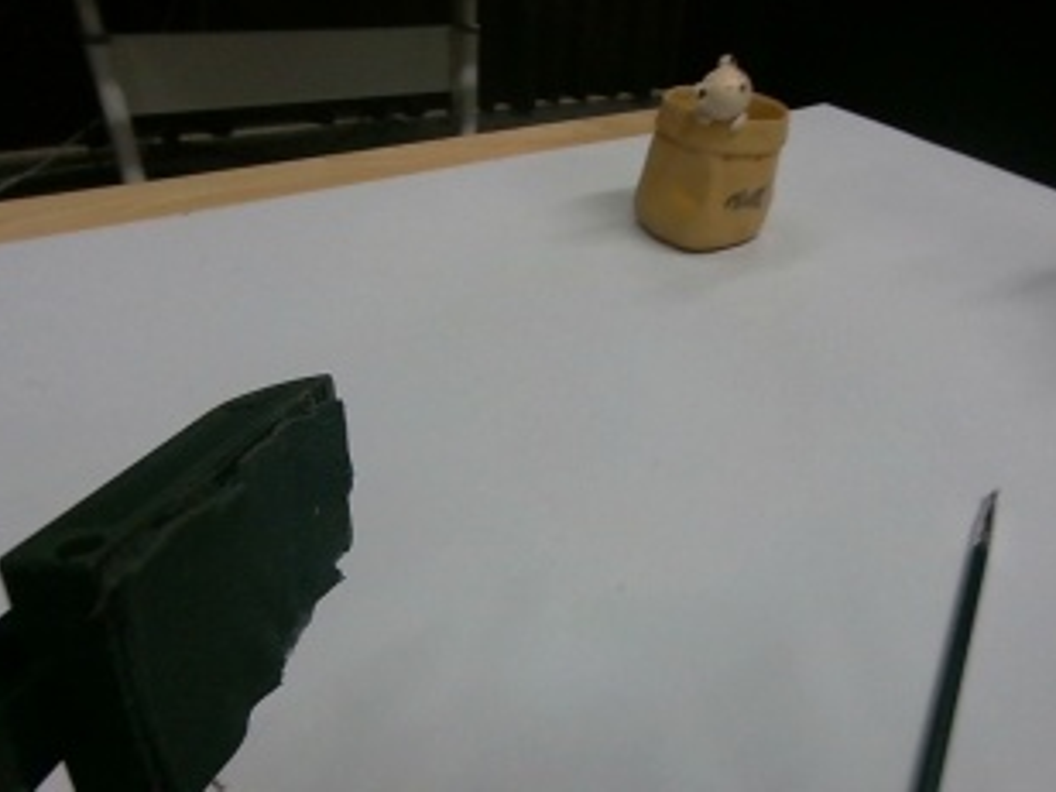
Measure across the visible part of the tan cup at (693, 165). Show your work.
True span ≈ 7.1 cm
Edges: (650, 156), (771, 182)
Span in pixels = √((771 − 650)² + (182 − 156)²) = 124 px
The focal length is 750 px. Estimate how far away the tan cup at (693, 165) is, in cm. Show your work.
Distance = focal length × true span ÷ span in pixels = 750 × 7.1 ÷ 124 = 42.9 cm
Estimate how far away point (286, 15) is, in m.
1.880
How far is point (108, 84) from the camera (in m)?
1.348
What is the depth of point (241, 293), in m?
0.336
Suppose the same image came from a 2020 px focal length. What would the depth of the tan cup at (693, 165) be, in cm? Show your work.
Distance = focal length × true span ÷ span in pixels = 2020 × 7.1 ÷ 124 = 115.7 cm
